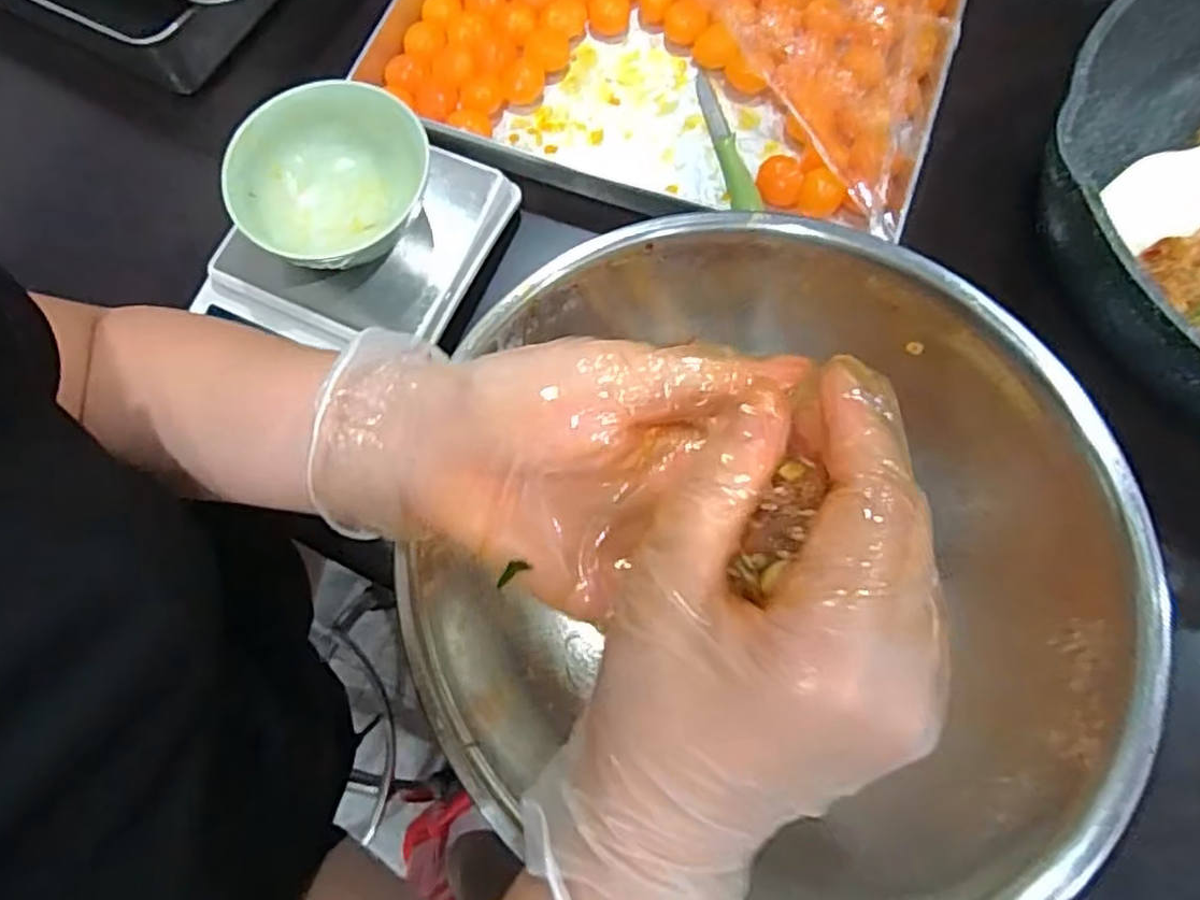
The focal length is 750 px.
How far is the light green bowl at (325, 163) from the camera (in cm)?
43.7
